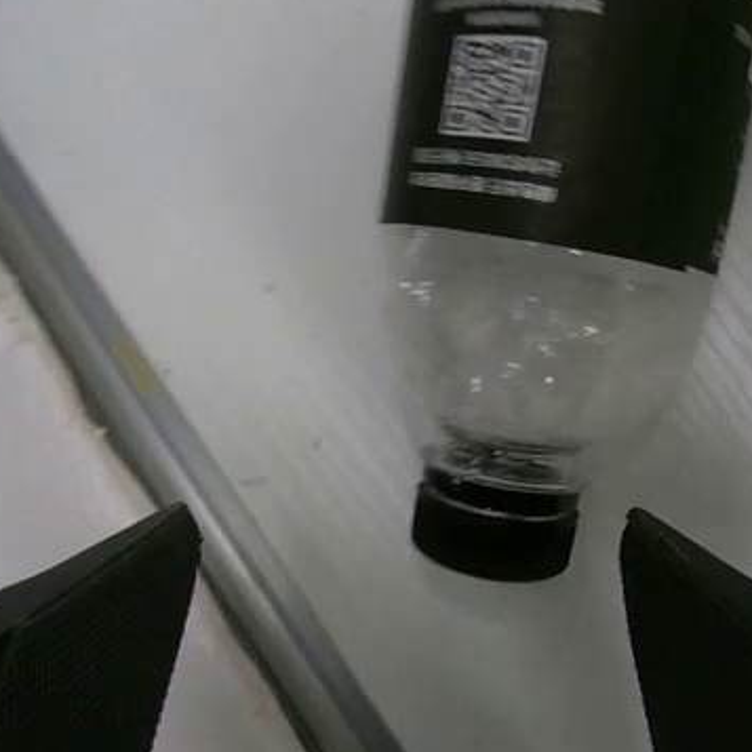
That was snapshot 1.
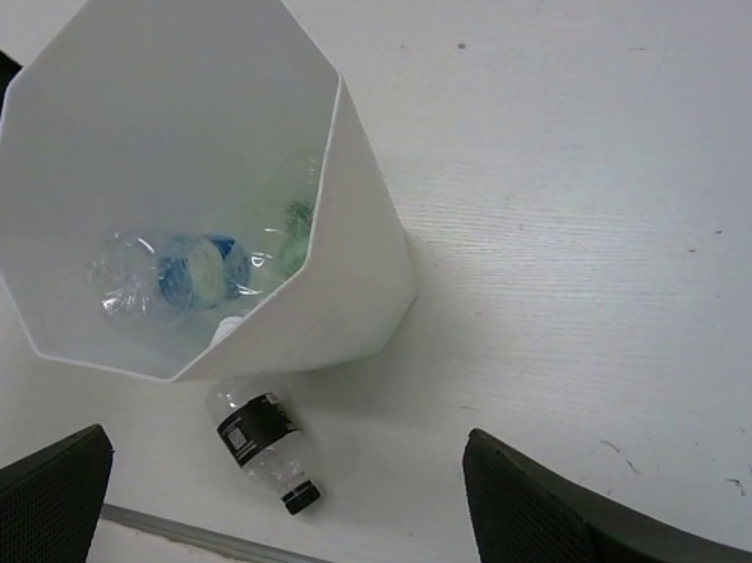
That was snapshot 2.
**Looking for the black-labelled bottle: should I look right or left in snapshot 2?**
left

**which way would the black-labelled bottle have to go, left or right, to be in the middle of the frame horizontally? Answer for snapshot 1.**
left

